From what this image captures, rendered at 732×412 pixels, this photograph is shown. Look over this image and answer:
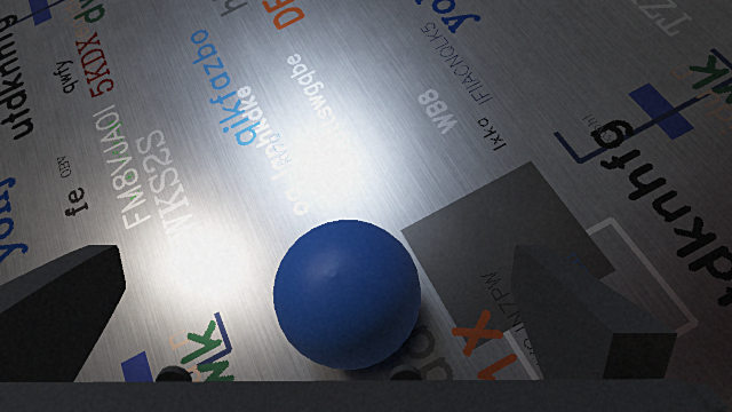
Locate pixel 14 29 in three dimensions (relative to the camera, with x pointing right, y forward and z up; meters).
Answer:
(-0.274, 0.381, 0.137)

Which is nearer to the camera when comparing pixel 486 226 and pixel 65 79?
pixel 486 226

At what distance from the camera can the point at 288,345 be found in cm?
25.1

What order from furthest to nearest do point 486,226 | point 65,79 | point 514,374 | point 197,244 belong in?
point 65,79, point 197,244, point 486,226, point 514,374

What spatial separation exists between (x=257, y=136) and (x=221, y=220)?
0.189 feet

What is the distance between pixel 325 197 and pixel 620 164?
16.2 centimetres

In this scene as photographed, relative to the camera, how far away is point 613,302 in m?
0.087

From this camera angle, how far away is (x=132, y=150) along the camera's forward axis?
316mm

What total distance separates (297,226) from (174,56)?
16.5 cm

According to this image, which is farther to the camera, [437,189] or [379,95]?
[379,95]

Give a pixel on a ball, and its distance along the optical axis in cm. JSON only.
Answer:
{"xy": [347, 294], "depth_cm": 19.0}

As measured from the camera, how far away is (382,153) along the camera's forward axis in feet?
0.943

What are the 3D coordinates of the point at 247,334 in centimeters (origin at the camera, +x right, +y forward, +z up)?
(-6.2, 25.7, -6.7)

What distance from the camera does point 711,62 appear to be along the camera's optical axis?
279 mm

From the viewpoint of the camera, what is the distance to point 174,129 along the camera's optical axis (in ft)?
1.043

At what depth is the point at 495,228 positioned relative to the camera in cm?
25.9

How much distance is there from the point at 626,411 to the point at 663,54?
0.287m

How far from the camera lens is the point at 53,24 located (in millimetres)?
376
